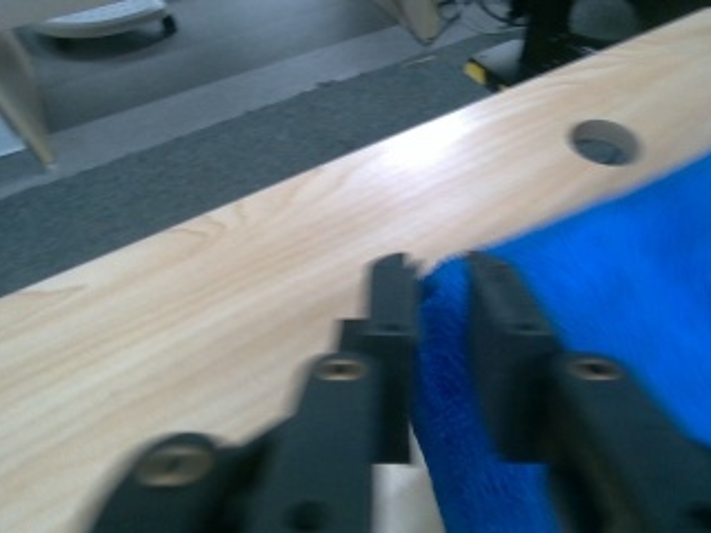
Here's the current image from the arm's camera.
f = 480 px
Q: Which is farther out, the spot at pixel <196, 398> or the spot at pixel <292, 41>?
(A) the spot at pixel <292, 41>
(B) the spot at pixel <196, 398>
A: (A) the spot at pixel <292, 41>
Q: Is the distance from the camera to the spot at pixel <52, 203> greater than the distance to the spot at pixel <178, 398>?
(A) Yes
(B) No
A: (A) Yes
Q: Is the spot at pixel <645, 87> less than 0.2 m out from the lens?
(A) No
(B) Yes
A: (A) No
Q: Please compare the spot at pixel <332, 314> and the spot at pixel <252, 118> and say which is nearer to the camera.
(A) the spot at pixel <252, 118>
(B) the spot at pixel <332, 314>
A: (B) the spot at pixel <332, 314>
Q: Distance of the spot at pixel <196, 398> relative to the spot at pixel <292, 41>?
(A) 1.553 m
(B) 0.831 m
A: (A) 1.553 m
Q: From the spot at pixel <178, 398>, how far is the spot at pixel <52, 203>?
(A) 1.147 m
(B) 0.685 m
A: (A) 1.147 m
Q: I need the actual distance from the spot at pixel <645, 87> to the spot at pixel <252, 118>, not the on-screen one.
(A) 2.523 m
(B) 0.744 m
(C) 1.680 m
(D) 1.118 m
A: (D) 1.118 m
